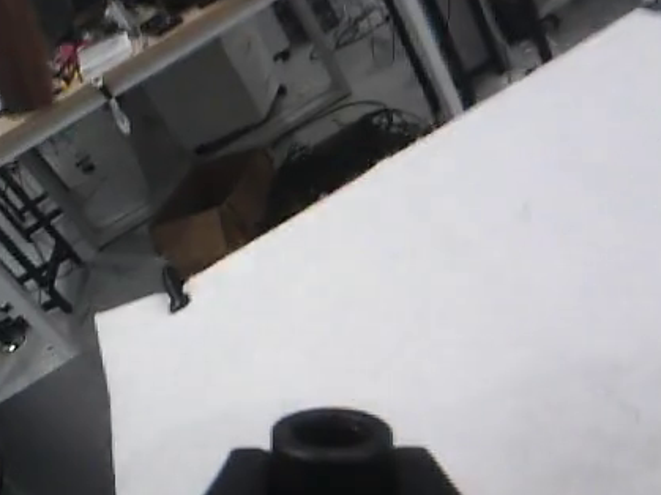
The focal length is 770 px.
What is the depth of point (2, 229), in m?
3.01
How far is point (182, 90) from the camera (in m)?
3.03
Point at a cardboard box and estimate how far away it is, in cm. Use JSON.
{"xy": [212, 216], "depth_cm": 206.4}
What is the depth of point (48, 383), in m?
0.71
